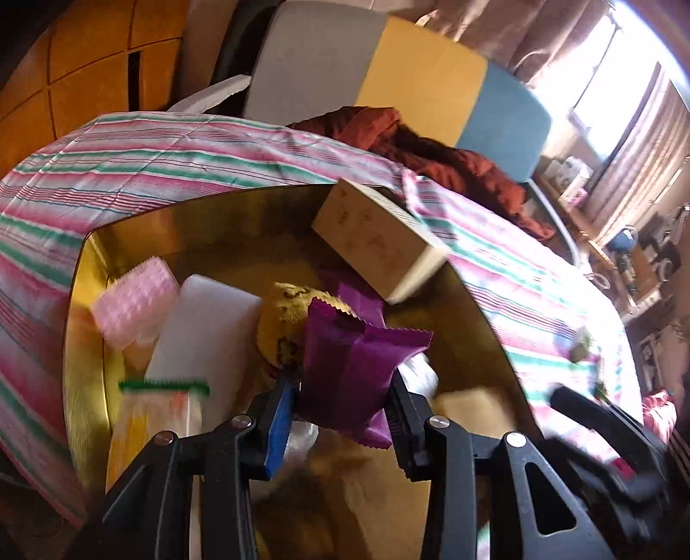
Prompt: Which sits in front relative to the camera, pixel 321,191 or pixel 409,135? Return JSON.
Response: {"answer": "pixel 321,191"}

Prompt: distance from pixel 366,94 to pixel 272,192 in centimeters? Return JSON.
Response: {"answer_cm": 77.2}

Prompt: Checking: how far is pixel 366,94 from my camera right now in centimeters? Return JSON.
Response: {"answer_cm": 67.5}

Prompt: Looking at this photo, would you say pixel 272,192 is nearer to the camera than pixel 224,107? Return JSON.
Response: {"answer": true}

